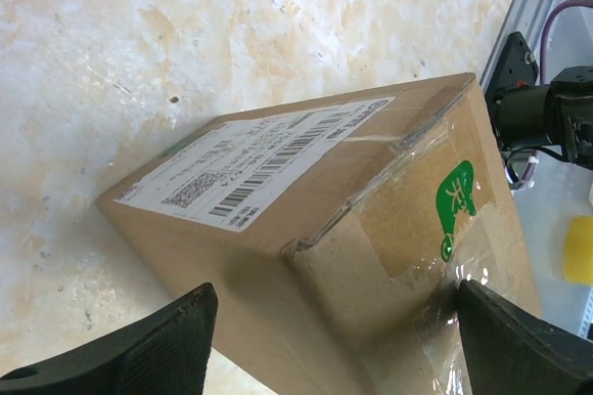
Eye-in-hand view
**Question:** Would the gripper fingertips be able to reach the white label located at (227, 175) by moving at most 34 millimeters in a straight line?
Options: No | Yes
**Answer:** No

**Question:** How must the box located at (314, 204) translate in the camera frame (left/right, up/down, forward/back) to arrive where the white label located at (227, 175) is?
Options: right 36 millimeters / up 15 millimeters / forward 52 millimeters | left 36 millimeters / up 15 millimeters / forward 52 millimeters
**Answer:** left 36 millimeters / up 15 millimeters / forward 52 millimeters

